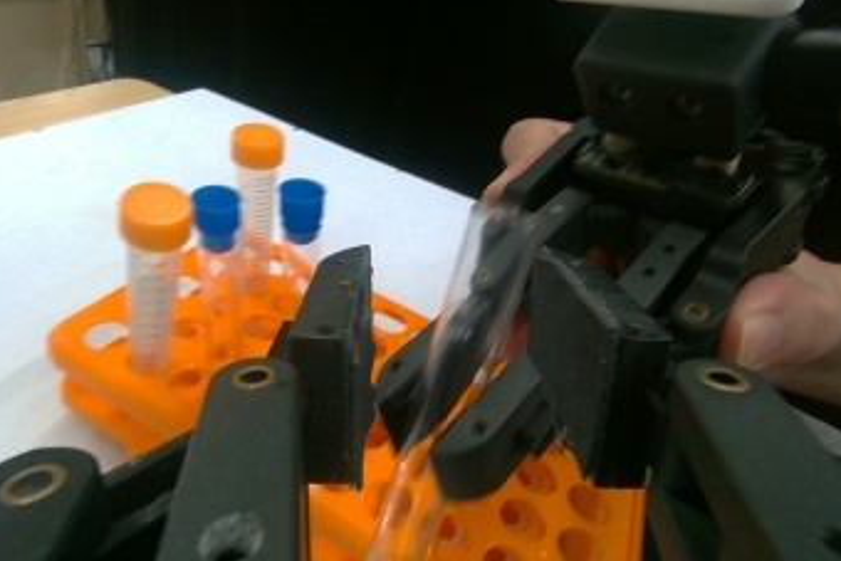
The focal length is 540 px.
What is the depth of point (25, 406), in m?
0.24
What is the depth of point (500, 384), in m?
0.12
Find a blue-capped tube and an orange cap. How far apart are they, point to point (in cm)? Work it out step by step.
Blue-capped tube: at (218, 203), depth ≈ 17.5 cm
Orange cap: at (157, 203), depth ≈ 15.9 cm
Gap in the image plane ≈ 1.3 cm
Depth gap = 17.5 − 15.9 = 1.6 cm
Distance = √(gap in the image plane² + depth gap²) = √(1.3² + 1.6²) = 2.1 cm
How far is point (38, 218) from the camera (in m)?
0.35
